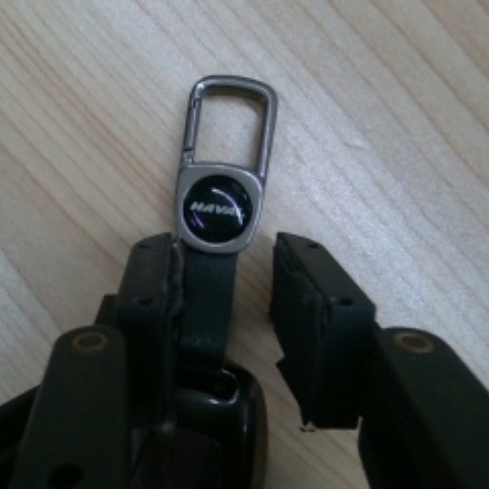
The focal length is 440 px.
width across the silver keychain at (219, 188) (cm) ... 2.0
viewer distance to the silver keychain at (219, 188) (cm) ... 8.7
